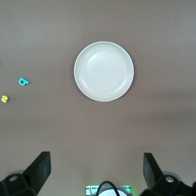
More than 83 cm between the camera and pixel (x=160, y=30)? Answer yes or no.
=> no
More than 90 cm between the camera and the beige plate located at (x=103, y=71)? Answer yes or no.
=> no
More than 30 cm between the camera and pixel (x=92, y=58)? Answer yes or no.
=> yes
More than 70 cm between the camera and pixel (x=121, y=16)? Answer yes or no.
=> no
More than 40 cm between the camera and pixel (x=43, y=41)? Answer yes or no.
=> yes
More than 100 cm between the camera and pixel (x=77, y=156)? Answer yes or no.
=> no
